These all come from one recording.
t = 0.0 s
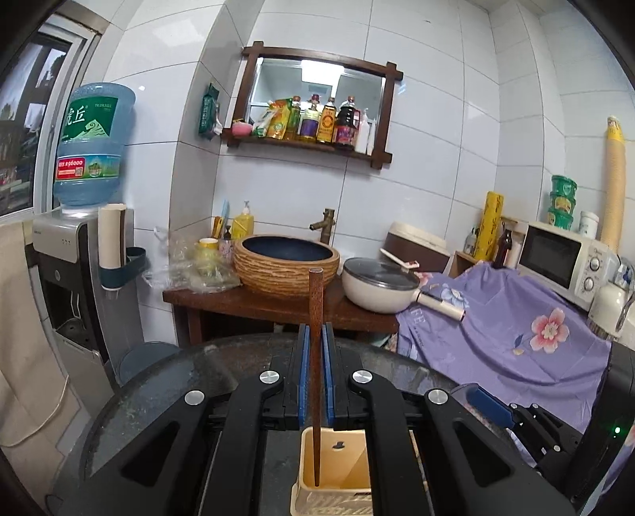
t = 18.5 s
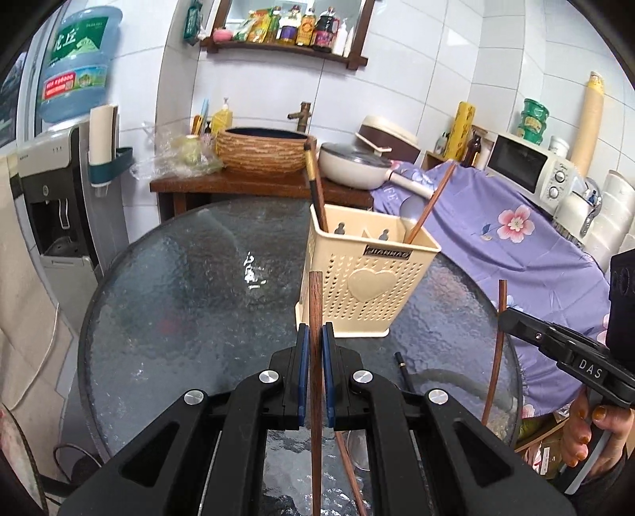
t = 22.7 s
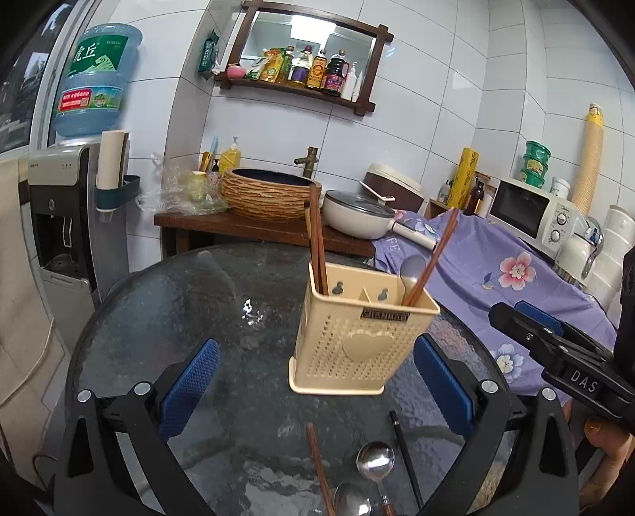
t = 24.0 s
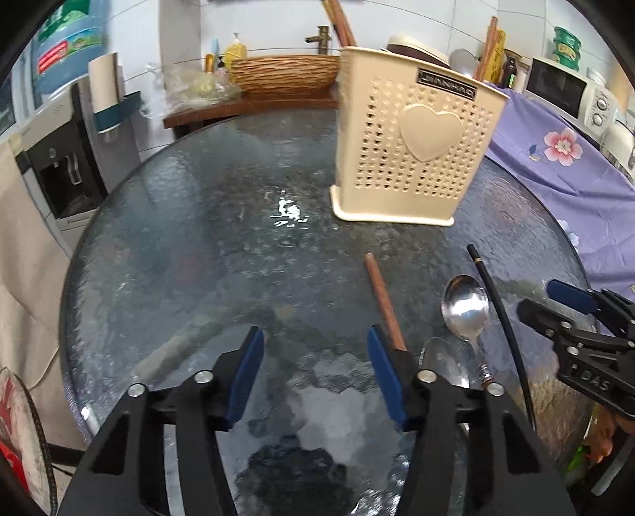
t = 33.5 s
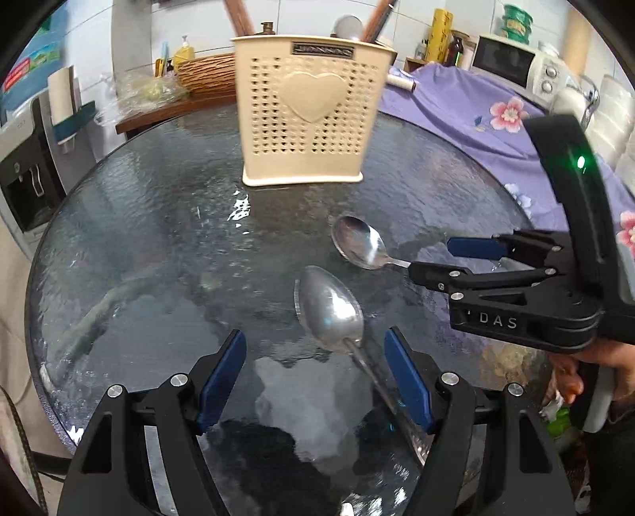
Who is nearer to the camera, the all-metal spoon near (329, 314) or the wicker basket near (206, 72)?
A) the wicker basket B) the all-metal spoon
B) the all-metal spoon

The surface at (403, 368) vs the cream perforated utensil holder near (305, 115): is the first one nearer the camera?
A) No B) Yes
B) Yes

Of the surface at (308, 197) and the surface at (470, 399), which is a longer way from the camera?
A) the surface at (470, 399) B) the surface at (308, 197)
B) the surface at (308, 197)

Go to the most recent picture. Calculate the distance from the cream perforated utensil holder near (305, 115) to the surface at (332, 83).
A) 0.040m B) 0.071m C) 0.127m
A) 0.040m

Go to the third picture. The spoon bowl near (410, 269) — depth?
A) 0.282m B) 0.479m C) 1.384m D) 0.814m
A) 0.282m

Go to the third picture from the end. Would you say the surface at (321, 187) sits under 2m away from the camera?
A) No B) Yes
B) Yes

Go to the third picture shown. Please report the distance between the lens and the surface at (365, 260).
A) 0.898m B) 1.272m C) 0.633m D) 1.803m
A) 0.898m

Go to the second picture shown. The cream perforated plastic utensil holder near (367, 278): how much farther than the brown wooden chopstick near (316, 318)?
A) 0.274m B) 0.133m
B) 0.133m

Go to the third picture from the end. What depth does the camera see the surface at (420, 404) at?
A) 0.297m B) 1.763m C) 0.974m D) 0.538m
A) 0.297m

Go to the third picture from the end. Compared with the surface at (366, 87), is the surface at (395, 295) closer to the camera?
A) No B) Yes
B) Yes

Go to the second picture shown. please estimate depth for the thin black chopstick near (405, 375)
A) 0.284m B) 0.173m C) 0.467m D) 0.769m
A) 0.284m

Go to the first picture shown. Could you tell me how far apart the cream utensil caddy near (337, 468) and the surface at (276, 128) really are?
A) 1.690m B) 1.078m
B) 1.078m

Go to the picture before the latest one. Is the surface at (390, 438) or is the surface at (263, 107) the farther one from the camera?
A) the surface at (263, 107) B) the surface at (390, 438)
A) the surface at (263, 107)

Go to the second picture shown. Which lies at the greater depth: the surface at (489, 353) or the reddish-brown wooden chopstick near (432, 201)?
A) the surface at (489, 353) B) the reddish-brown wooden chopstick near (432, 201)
A) the surface at (489, 353)

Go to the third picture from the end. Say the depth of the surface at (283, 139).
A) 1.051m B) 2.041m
A) 1.051m

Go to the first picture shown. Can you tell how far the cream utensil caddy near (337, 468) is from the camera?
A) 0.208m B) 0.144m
A) 0.208m

